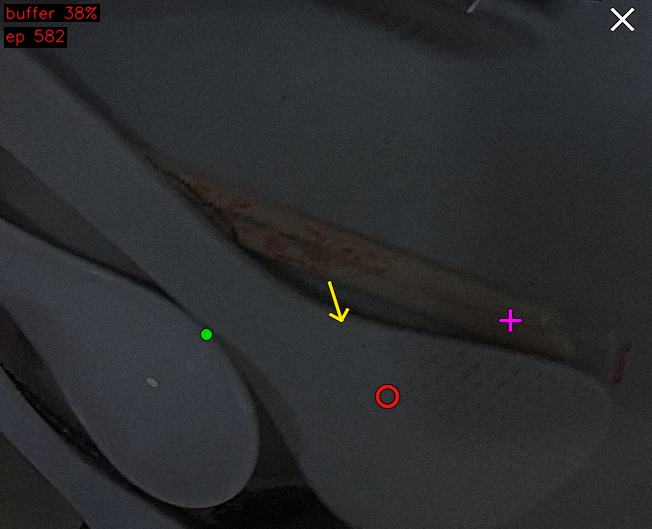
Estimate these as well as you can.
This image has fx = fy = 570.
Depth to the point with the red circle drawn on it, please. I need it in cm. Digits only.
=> 11.7
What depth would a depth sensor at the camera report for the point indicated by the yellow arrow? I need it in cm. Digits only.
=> 11.0
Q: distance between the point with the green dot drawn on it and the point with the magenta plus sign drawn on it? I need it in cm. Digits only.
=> 6.5
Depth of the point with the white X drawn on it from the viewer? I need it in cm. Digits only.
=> 10.3
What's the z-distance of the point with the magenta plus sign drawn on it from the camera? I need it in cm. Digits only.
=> 12.1
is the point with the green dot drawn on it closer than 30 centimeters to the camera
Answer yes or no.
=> yes
